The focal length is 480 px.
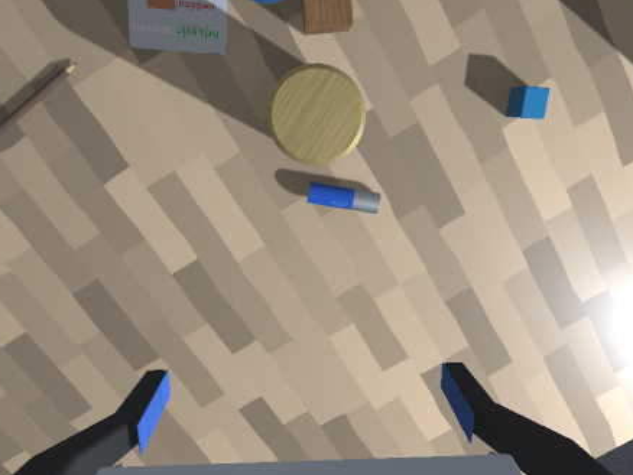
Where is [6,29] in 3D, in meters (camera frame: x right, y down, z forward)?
(-0.273, -0.183, 0.429)

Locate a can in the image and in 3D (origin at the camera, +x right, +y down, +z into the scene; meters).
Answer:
[315, 114], at (0.000, -0.090, 0.353)

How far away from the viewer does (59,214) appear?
1.547 feet

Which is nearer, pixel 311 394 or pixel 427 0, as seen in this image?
pixel 427 0

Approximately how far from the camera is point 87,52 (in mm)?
436

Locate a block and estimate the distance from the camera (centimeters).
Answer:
(325, 3), 39.9 centimeters

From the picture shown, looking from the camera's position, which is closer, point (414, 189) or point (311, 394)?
point (414, 189)

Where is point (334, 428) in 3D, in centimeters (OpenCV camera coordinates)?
(2.1, 22.3, 54.9)

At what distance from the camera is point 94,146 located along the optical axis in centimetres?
45.7

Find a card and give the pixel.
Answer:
(177, 18)

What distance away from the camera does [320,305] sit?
1.671ft

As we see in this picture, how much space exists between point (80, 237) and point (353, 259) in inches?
10.87

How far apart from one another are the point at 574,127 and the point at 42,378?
0.615m

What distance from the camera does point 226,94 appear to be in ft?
1.480

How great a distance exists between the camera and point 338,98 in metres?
0.351

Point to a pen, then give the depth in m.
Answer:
[18, 113], 0.439 m

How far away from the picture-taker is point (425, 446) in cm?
56.2

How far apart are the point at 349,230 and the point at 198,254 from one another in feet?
0.513

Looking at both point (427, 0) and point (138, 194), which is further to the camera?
point (138, 194)

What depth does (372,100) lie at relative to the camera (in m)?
0.459

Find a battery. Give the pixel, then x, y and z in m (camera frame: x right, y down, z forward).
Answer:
[343,198], at (0.026, -0.038, 0.460)

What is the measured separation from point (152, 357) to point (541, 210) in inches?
17.45
